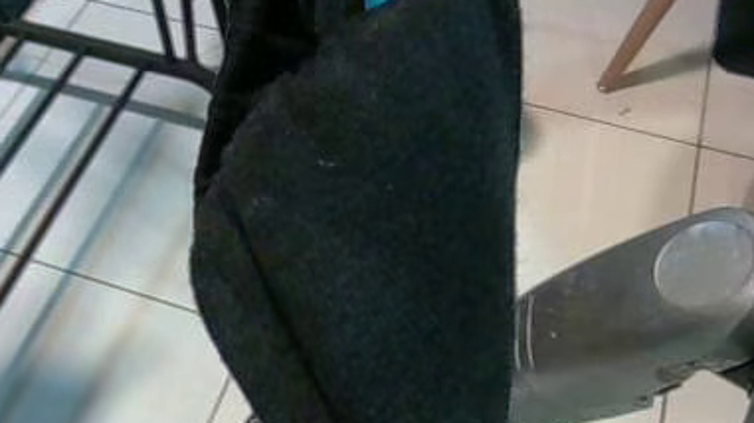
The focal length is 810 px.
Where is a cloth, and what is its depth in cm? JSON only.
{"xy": [351, 248], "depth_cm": 6.8}
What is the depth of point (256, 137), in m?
0.075
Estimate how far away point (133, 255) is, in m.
1.080
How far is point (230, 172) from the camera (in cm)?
7.5
